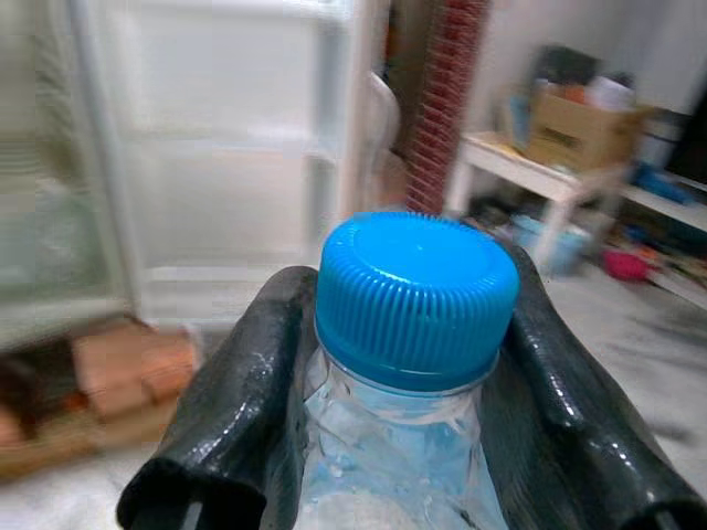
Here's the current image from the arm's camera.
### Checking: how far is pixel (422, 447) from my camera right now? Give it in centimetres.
Somewhere near 7 centimetres.

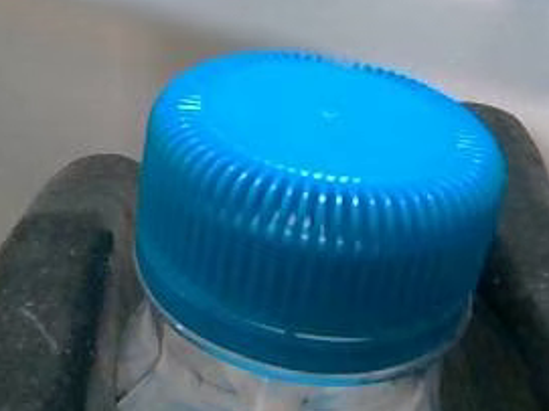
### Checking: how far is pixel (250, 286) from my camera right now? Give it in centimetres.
Somewhere near 6 centimetres.

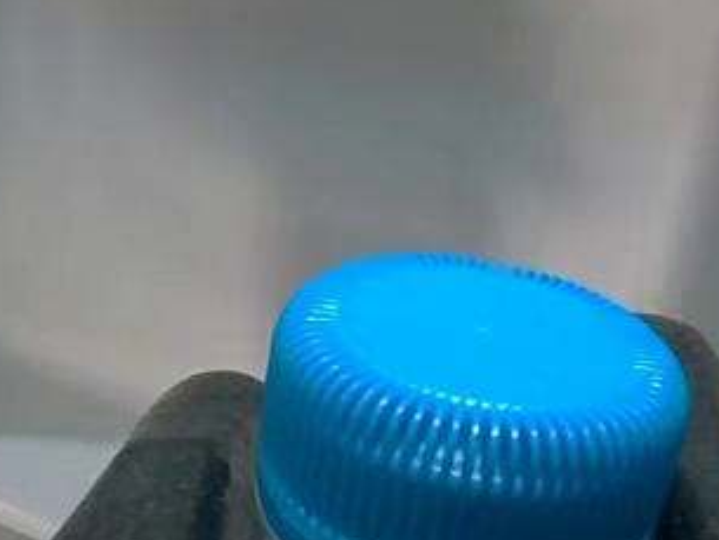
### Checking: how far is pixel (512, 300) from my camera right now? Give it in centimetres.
Somewhere near 8 centimetres.

